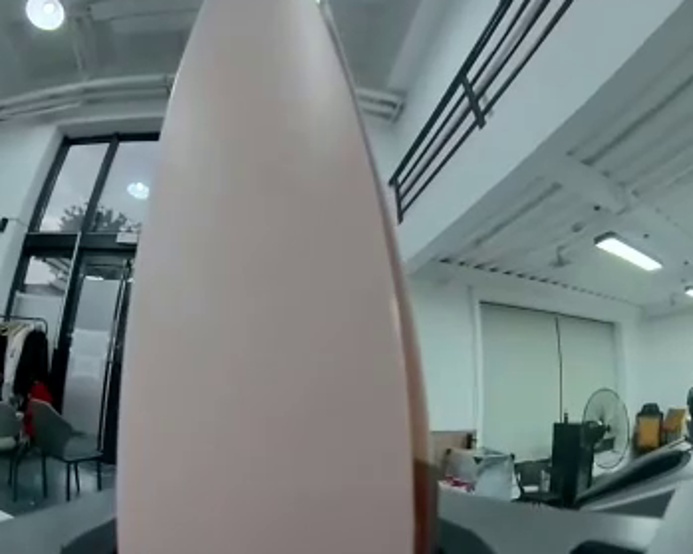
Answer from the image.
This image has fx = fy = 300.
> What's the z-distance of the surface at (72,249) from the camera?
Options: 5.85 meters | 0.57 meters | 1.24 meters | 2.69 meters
2.69 meters
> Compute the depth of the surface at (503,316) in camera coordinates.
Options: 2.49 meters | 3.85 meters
3.85 meters
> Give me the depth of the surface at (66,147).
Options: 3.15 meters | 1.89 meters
3.15 meters
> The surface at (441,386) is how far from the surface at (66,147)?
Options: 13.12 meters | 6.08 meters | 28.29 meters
6.08 meters
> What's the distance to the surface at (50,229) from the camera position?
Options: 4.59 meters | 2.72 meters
2.72 meters
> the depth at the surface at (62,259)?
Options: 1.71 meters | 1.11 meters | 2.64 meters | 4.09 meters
2.64 meters
